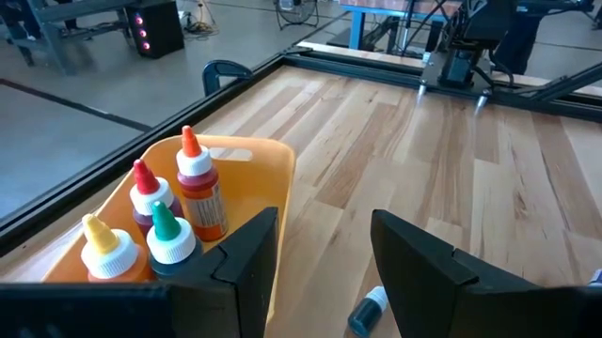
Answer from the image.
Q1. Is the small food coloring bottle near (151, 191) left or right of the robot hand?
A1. left

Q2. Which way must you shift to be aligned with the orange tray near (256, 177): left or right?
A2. left

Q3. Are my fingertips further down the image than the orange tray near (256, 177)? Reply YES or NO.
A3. YES

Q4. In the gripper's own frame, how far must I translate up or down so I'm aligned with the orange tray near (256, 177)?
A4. down 64 mm

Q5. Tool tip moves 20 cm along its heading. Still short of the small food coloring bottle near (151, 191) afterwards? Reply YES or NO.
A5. NO

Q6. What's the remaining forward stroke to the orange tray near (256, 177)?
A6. approx. 216 mm

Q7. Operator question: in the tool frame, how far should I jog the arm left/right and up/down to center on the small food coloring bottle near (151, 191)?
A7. left 120 mm, down 32 mm

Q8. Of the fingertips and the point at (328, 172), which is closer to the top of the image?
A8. the point at (328, 172)

